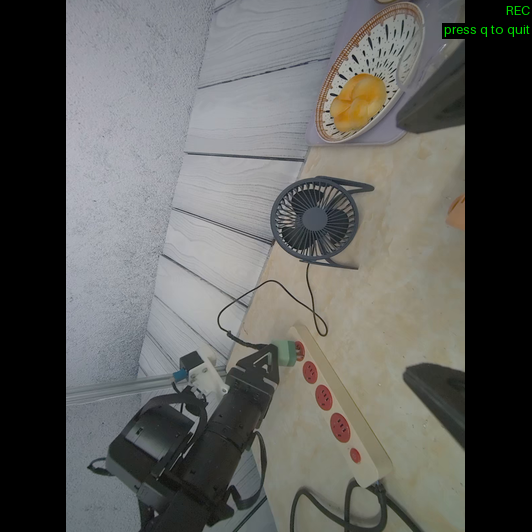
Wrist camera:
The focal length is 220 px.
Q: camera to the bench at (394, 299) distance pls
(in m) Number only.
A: 0.312
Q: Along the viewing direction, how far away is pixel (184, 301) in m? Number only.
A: 0.662
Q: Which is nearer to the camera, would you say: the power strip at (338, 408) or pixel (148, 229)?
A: power strip at (338, 408)
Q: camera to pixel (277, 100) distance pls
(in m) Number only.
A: 0.479
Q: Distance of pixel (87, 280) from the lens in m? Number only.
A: 0.650
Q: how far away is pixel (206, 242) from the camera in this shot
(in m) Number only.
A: 0.596
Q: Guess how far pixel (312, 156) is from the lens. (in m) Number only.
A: 0.488
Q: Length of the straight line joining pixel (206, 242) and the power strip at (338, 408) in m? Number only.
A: 0.453
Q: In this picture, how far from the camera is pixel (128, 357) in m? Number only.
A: 0.795
